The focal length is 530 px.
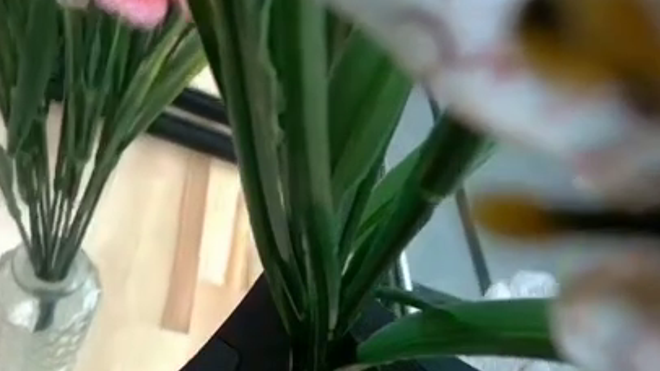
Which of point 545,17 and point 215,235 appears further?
point 215,235

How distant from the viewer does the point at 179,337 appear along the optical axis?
0.387 meters

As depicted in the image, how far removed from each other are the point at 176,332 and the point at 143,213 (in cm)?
11.2

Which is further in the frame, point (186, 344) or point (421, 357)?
point (186, 344)

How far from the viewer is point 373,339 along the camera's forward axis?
75 mm

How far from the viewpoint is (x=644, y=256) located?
0.175 feet

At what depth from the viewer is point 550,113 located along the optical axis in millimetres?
55

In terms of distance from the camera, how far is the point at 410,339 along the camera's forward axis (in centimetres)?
7.3

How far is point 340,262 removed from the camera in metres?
0.078

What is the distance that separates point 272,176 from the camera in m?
0.072

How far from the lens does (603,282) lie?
0.053m

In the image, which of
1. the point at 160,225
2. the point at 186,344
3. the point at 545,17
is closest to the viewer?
the point at 545,17

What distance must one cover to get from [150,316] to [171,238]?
78mm

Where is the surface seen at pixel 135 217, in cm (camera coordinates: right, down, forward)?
(-16.6, 2.7, 43.5)

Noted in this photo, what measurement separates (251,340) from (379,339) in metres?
0.018

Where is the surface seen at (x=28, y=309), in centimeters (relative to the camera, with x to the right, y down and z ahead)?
(-14.3, 5.9, 23.4)

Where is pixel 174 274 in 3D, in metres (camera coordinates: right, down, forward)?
(-0.127, 0.072, 0.419)

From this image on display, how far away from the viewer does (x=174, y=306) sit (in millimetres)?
400

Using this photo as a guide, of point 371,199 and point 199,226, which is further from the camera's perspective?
point 199,226

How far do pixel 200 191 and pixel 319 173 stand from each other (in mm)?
438

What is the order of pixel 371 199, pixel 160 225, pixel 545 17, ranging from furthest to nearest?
pixel 160 225, pixel 371 199, pixel 545 17

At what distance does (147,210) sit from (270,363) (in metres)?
0.409
